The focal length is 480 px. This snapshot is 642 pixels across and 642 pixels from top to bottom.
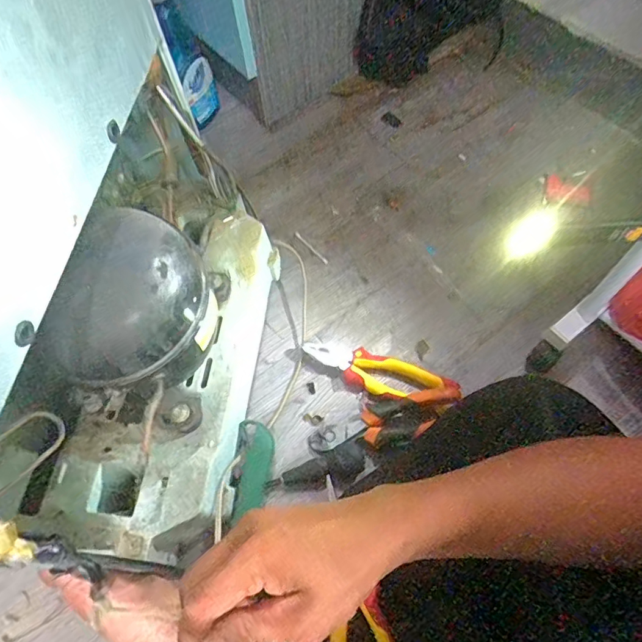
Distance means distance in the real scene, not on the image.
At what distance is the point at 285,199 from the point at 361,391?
35.0 cm

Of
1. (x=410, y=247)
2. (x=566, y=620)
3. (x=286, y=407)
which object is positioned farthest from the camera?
(x=410, y=247)

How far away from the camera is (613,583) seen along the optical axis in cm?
35.8

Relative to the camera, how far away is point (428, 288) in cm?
64.7

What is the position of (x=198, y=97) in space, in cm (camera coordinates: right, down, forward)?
(-20.6, -37.6, 80.9)

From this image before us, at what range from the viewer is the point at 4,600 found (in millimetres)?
525

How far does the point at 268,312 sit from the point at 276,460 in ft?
0.656

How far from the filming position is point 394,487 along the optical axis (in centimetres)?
32.9

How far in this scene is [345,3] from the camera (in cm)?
74.5

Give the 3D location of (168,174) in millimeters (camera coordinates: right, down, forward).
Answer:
(-173, -167, 547)

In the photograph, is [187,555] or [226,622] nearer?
[226,622]

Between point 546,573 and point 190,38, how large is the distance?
825mm

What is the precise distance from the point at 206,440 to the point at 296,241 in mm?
325

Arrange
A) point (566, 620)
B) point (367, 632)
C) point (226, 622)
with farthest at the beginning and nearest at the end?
1. point (367, 632)
2. point (566, 620)
3. point (226, 622)

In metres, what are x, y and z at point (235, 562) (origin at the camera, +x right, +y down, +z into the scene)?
(-0.047, 0.134, 0.266)

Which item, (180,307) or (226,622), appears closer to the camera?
(226,622)

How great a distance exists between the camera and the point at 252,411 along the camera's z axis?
0.602 metres

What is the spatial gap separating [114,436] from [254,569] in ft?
1.060

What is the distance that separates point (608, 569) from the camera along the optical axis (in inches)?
14.12

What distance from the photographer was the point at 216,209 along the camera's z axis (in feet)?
2.079

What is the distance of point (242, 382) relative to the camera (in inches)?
23.13

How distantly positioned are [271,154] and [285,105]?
0.083 meters

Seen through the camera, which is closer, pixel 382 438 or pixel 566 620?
pixel 566 620
